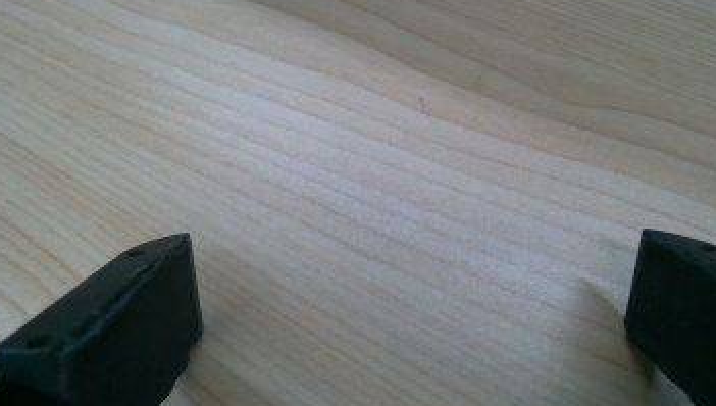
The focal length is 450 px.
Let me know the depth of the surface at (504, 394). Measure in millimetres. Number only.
89
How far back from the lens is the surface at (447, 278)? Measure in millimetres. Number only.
101
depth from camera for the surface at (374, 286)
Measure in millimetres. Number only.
101
